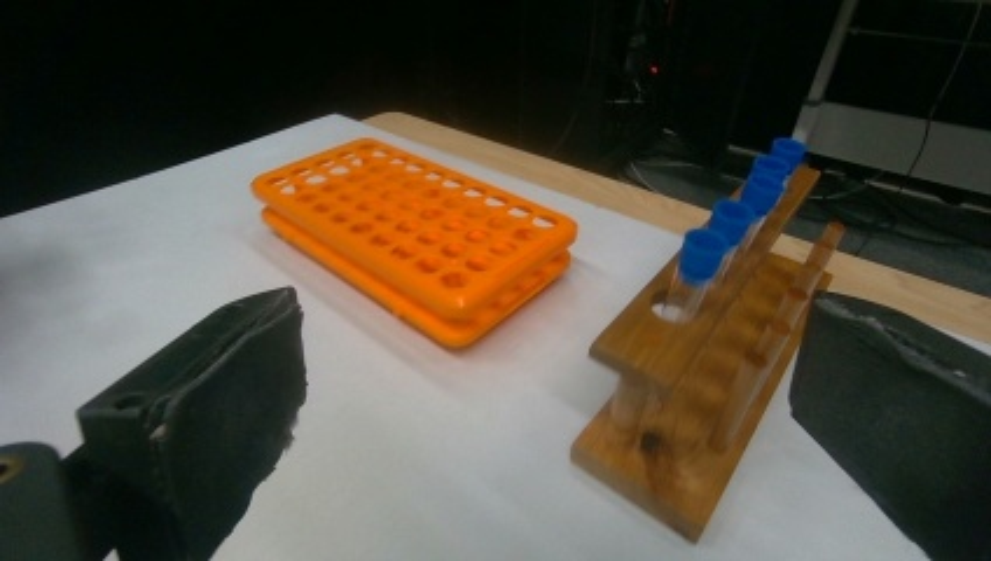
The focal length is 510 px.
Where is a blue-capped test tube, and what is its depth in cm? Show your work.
Pixel: (704, 246)
Edge pixels: (675, 269), (712, 285)
Apparent size = √((712 - 675)² + (285 - 269)²) = 40 px
Real size ≈ 1.6 cm
Depth = focal length · real size / apparent size = 510 · 1.6 / 40 = 20.4 cm
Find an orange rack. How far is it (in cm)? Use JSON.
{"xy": [442, 244], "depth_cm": 33.0}
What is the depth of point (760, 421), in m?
0.276
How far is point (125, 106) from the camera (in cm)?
91.4
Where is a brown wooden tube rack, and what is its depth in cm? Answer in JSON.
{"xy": [676, 440], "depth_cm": 25.0}
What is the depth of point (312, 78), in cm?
129.6
